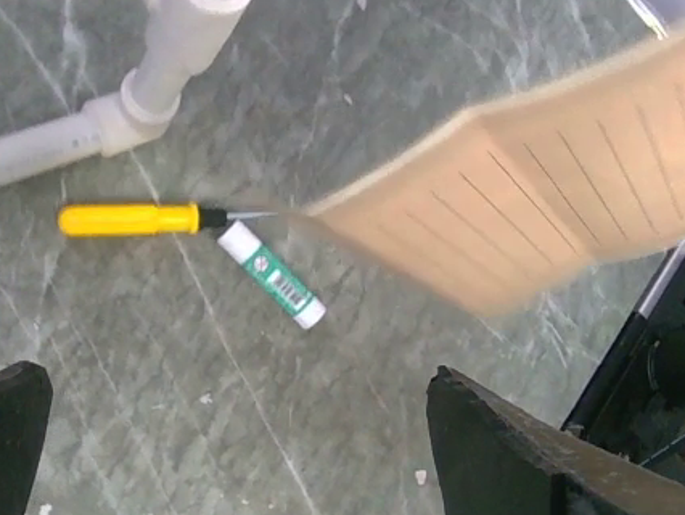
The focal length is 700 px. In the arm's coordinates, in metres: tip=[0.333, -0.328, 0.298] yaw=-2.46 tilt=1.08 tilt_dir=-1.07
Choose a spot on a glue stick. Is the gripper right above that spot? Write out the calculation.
Glue stick: at (238, 242)
Spot straight below the gripper: (102, 396)
Offset right in the image ≈ 0.077 m
Offset up in the image ≈ 0.097 m
Image right, in the arm's axes = (cos(yaw), sin(yaw)) = (cos(-2.46), sin(-2.46)) = (-0.777, -0.630)
Image up, in the arm's axes = (-sin(yaw), cos(yaw)) = (0.630, -0.777)
Move = offset right × image right + offset up × image up = 0.077 × (-0.777, -0.630) + 0.097 × (0.630, -0.777) = (0.001, -0.124) m
Target = tip + move = (0.333, -0.328) + (0.001, -0.124) = (0.334, -0.452) m
Length of the move = √(0.001² + (-0.124)²) = 0.124 m
Lined up (within 0.02 m)? 0.124 ≥ 0.02, so no
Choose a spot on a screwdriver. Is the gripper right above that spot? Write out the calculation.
Screwdriver: at (121, 219)
Spot straight below the gripper: (102, 396)
Offset right in the image ≈ 0.004 m
Offset up in the image ≈ 0.104 m
Image right, in the arm's axes = (cos(yaw), sin(yaw)) = (cos(-2.46), sin(-2.46)) = (-0.777, -0.630)
Image up, in the arm's axes = (-sin(yaw), cos(yaw)) = (0.630, -0.777)
Move = offset right × image right + offset up × image up = 0.004 × (-0.777, -0.630) + 0.104 × (0.630, -0.777) = (0.062, -0.083) m
Target = tip + move = (0.333, -0.328) + (0.062, -0.083) = (0.395, -0.411) m
Length of the move = √(0.062² + (-0.083)²) = 0.104 m
Lined up (within 0.02 m)? 0.104 ≥ 0.02, so no
